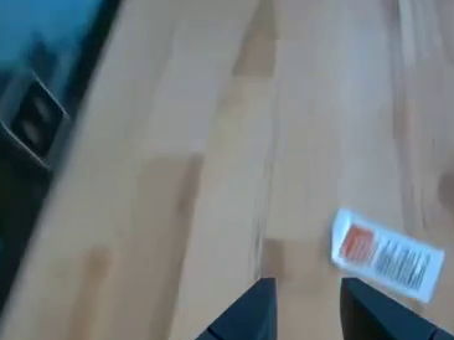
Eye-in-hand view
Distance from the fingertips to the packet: 13.3 centimetres.
